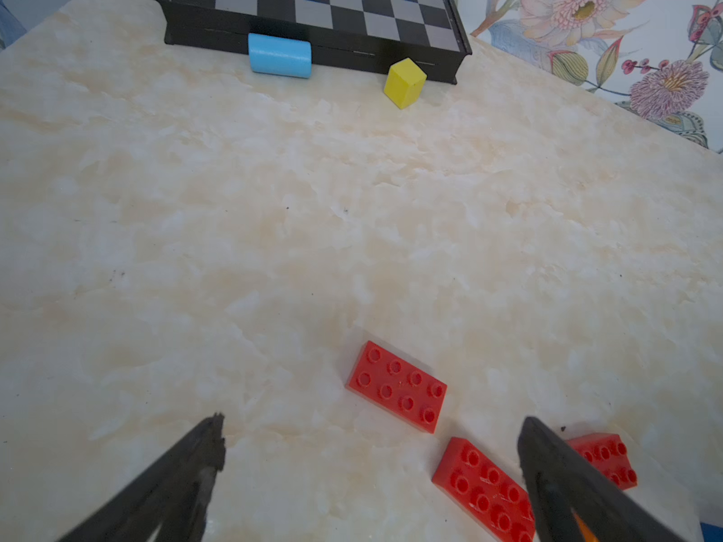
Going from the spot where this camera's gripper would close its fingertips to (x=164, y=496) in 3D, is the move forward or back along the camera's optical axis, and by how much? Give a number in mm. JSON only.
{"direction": "back", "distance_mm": 24}

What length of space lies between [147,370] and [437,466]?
0.651 feet

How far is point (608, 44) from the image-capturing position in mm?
402

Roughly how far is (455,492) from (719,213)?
0.51 m

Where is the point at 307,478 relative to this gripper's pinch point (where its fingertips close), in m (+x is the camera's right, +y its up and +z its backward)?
(-0.037, -0.072, -0.096)

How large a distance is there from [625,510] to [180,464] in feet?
0.33

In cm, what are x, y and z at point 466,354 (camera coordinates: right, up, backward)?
(8.5, -6.3, -24.3)

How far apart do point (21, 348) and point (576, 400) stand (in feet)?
1.27

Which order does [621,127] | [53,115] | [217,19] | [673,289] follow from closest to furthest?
[53,115] < [217,19] < [673,289] < [621,127]

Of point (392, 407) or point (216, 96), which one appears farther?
point (216, 96)

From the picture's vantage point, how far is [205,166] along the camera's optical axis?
0.26 m

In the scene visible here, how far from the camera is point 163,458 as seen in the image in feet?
0.26

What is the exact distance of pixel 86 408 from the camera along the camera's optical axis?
18.3cm

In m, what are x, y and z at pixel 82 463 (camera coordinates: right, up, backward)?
(-0.153, -0.099, -0.174)

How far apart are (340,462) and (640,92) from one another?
24.30 inches

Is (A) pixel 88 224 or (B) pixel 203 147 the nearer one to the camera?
(A) pixel 88 224

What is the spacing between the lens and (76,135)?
0.24m

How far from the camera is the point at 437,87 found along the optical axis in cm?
35.8

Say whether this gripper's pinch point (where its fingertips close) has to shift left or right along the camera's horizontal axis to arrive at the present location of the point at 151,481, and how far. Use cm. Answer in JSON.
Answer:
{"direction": "left", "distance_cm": 5.1}

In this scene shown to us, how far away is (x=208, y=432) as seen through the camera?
0.09m

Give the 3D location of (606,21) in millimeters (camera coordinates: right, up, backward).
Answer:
(325, 311, -384)

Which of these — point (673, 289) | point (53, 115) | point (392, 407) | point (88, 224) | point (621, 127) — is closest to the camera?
point (392, 407)

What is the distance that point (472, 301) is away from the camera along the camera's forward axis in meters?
0.26

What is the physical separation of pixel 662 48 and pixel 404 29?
0.37 metres

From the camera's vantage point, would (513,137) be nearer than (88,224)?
No

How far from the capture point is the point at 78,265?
21.0 centimetres

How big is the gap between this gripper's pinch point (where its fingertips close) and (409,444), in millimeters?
135
